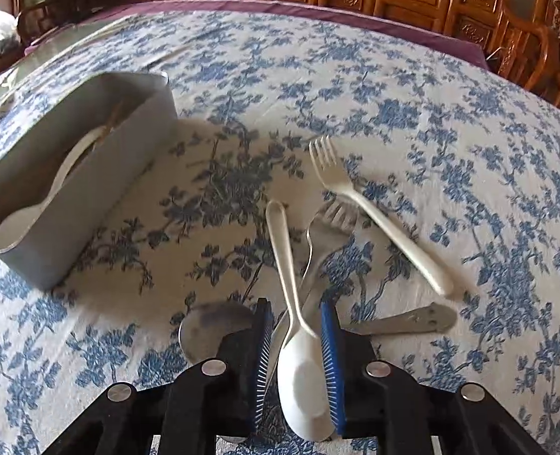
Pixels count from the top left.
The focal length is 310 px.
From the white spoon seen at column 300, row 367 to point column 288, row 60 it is 14.7 in.
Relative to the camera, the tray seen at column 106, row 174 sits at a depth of 8.0 in.
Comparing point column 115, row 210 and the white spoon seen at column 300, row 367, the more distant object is point column 115, row 210.
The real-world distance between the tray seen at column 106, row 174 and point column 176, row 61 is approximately 10.6 in.
